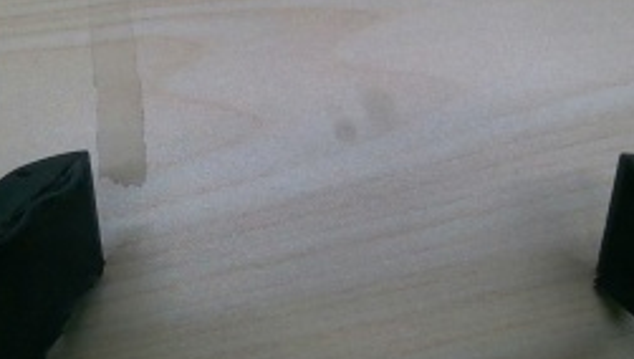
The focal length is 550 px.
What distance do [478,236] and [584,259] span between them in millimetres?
19

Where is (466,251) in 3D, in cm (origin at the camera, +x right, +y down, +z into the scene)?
(2.7, 1.3, 10.0)

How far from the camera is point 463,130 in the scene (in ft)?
0.362

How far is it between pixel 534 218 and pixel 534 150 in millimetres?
14

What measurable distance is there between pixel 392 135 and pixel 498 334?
0.135 ft

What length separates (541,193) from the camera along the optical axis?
0.105m

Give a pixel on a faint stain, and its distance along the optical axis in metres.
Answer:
(122, 117), 0.110 metres

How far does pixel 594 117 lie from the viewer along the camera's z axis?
112 mm

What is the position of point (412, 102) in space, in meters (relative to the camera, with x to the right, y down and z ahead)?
(0.020, -0.016, 0.113)

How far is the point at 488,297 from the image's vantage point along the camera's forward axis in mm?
97

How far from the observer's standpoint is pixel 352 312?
95mm

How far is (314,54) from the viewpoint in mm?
117

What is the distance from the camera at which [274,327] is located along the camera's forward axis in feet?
0.308

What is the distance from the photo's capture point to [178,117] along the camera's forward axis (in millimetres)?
110

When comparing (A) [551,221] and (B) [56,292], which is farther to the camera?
(A) [551,221]

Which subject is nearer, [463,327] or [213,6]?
[463,327]

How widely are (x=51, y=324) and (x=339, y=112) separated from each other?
0.064 meters
